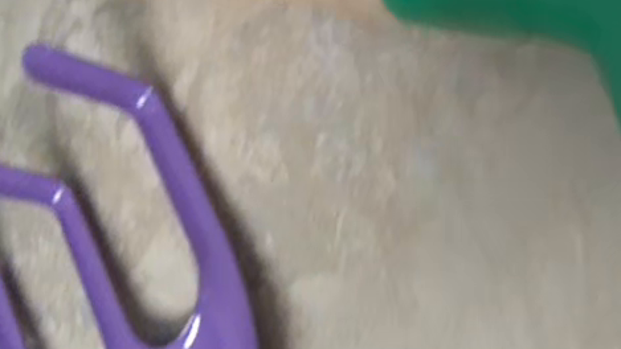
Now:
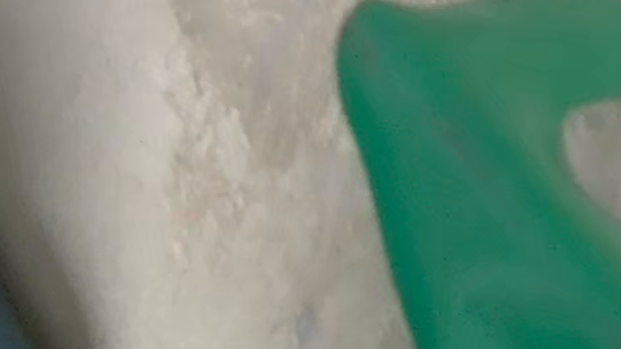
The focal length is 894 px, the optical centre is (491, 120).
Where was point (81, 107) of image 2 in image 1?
out of view
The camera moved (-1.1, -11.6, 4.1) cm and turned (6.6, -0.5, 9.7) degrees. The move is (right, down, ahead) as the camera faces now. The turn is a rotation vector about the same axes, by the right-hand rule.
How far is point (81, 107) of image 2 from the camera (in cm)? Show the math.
Match in image 1: out of view, so can't triangulate
Depth by eye ≈ 15.4 cm
